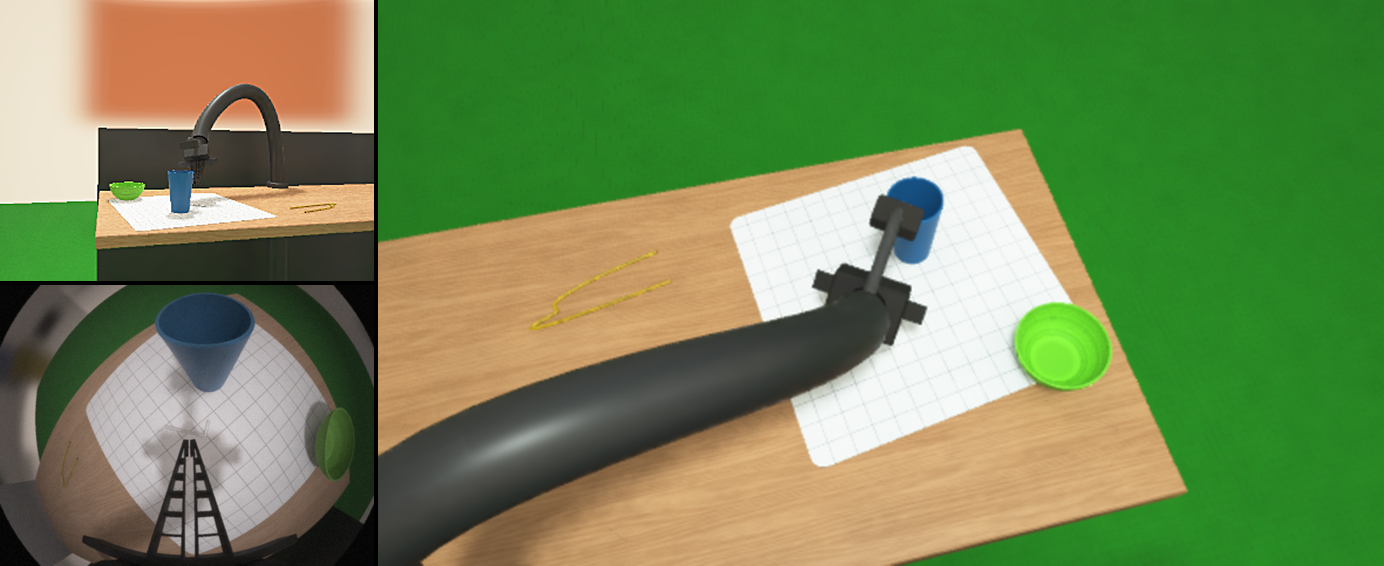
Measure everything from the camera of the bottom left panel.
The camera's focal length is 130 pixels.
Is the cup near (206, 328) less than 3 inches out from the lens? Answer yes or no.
no
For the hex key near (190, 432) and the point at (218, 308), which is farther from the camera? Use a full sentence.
Looking at the hex key near (190, 432) and the point at (218, 308), the one further back is the hex key near (190, 432).
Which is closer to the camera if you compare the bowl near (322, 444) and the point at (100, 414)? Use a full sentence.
The bowl near (322, 444) and the point at (100, 414) differ in depth, and the closer of them is the bowl near (322, 444).
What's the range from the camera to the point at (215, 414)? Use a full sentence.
The z-distance from the camera to the point at (215, 414) is 168 millimeters.
